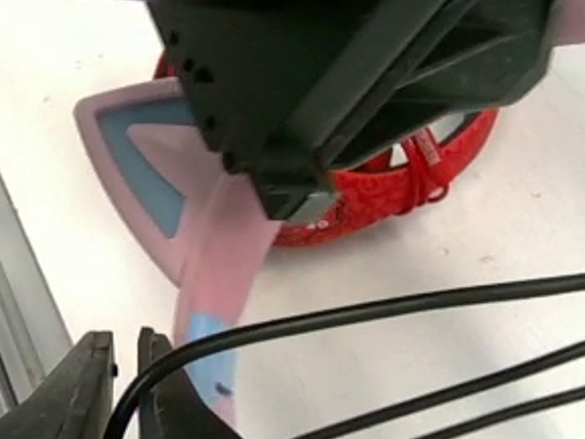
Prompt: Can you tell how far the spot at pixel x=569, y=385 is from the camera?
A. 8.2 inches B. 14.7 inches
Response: B.

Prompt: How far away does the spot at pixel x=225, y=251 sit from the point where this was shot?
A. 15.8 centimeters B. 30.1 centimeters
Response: A.

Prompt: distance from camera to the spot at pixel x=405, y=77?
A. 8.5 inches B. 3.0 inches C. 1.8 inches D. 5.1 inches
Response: D.

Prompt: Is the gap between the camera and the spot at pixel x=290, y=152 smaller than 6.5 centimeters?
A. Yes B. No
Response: B.

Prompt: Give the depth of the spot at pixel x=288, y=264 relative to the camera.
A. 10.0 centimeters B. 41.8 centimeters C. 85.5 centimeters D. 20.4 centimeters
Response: B.

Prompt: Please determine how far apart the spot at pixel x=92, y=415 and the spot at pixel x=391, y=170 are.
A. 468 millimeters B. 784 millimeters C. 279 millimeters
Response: C.

